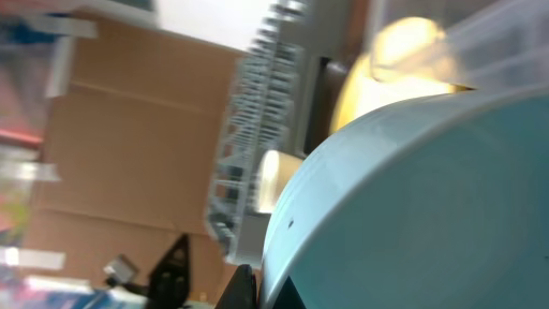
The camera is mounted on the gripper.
> Say the depth of point <384, 233>.
[A] 12.6 centimeters
[B] 8.8 centimeters
[C] 25.7 centimeters
[D] 18.0 centimeters
A
> closest to cam between point <353, 84> and point <202, 258>?
[A] point <353, 84>
[B] point <202, 258>
A
> Say the depth of point <24, 254>.
[A] 97.8 centimeters
[B] 196.2 centimeters
A
